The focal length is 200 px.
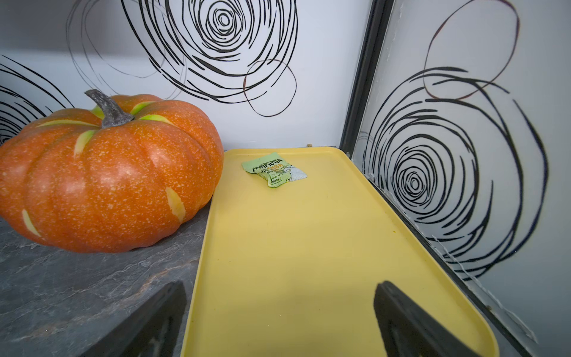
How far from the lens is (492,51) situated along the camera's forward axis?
0.23 meters

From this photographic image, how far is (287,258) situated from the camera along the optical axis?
237mm

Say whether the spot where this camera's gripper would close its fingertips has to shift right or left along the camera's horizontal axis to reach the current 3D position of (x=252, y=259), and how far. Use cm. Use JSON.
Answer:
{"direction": "left", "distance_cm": 3.2}

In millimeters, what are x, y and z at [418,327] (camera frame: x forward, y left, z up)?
(68, -47, -48)

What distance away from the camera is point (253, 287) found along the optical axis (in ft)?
0.69

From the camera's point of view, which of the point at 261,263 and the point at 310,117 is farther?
the point at 310,117

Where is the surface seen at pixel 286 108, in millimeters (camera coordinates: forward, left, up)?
(484, -16, 157)

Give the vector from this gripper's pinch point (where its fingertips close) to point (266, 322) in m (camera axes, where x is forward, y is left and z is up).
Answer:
(0.089, 0.013, -0.074)

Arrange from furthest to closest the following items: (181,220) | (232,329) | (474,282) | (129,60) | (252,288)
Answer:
(129,60), (474,282), (181,220), (252,288), (232,329)

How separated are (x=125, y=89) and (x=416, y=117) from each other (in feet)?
1.85

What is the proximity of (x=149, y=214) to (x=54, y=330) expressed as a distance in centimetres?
11.9

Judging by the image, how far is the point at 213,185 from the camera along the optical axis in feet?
0.84

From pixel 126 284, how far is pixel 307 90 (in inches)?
18.07

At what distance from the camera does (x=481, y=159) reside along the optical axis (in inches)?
9.82

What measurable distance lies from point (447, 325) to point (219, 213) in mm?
277

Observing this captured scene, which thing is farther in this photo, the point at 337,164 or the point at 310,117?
the point at 310,117

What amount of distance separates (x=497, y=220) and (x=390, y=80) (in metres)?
0.28

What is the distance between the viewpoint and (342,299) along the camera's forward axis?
20.2cm

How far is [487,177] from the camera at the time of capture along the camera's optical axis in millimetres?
244

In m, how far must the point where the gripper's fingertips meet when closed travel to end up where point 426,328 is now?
0.06

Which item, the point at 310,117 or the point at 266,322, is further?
the point at 310,117

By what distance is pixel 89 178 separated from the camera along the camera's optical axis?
0.565 feet

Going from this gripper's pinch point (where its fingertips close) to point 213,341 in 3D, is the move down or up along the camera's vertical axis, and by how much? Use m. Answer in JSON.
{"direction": "down", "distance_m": 0.080}

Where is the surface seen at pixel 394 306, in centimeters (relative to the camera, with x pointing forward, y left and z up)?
(8.1, -4.7, -4.9)

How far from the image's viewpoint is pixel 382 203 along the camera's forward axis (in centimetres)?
31.6

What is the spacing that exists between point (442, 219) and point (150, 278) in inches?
15.69

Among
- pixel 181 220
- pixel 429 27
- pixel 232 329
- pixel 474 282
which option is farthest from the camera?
pixel 429 27
